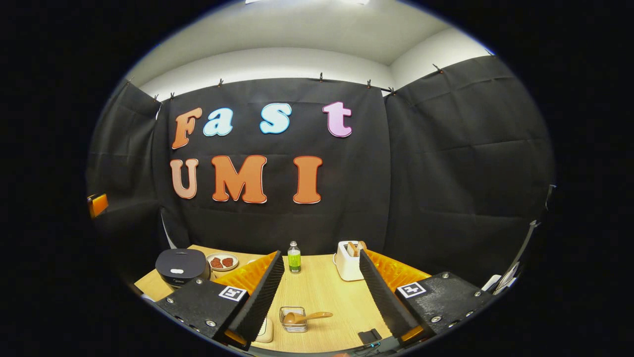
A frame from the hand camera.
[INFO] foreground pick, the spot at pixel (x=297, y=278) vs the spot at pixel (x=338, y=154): The spot at pixel (x=297, y=278).
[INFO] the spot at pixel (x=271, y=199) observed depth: 83.8 cm.
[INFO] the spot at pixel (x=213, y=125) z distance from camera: 76.2 cm.
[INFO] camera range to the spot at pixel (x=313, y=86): 85.8 cm.
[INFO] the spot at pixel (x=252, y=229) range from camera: 82.7 cm.
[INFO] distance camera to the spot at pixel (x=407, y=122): 84.8 cm.
